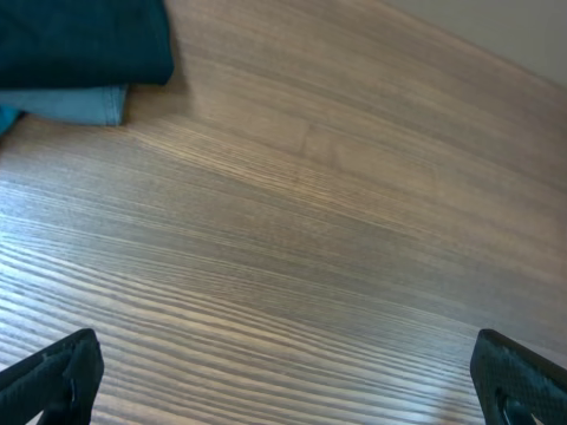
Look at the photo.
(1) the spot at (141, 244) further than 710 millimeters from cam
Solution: no
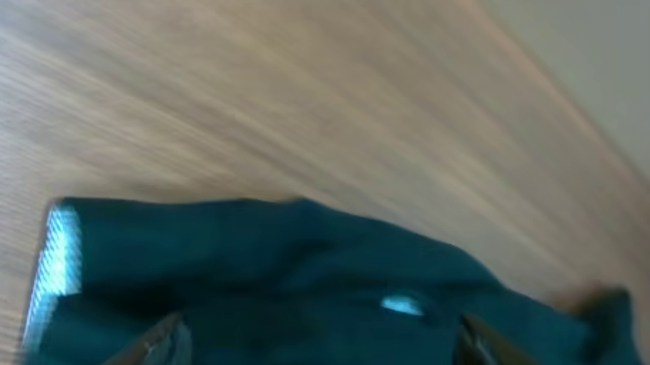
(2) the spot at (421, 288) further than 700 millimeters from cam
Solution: no
